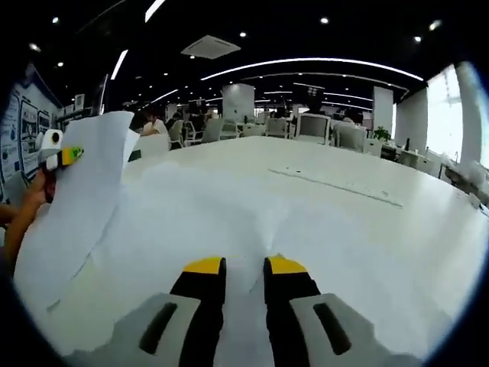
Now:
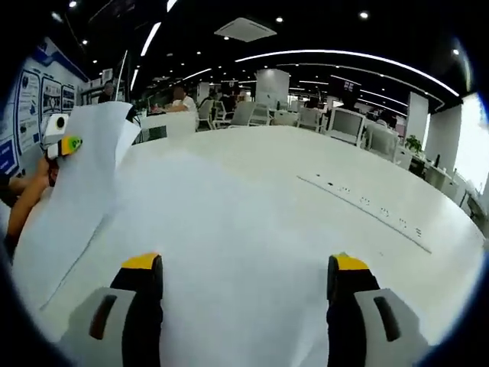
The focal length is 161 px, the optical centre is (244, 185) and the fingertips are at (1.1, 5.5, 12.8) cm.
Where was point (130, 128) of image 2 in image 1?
[132, 135]
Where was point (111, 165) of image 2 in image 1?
[117, 169]
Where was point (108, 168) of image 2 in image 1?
[113, 173]
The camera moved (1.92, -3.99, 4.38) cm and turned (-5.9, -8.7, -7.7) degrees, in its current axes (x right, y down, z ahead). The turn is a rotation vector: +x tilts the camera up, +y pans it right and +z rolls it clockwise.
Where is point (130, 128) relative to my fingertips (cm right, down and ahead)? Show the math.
In image 1: (132, 135)
Lens distortion: significant, but it mostly cancels in the depth
Without the rotation = (132, 135) rotated by (5.9, 8.7, 7.7) degrees = (170, 109)
Parallax in x = 170 - 130 = 40 px
Pixels from centre = 170 - 244 = -74 px
Depth = (focal length × move right - pixels from centre × move ahead) / parallax = (161 × 1.92 - (-74) × 4.38) / 40 = (309.12 - (-324.12)) / 40 = 633.24 / 40 = 15.8 cm
Right of the camera ≈ -14.6 cm
Down from the camera ≈ -7.4 cm
From the fingertips = (right, down, depth) - fingertips = (-14.6, -7.4, 15.8) - (1.1, 5.5, 12.8) = (-15.7, -12.9, 3.0) cm
Between the fingers? no
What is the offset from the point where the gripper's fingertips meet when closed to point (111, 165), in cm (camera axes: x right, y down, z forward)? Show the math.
In image 1: (117, 169)
Lens distortion: too large to triangulate
Depth ≈ 13.8 cm
Right of the camera ≈ -15.3 cm
Down from the camera ≈ -2.3 cm
From the fingertips = (right, down, depth) - fingertips = (-15.3, -2.3, 13.8) - (1.1, 5.5, 12.8) = (-16.4, -7.8, 1.0) cm
Between the fingers? no
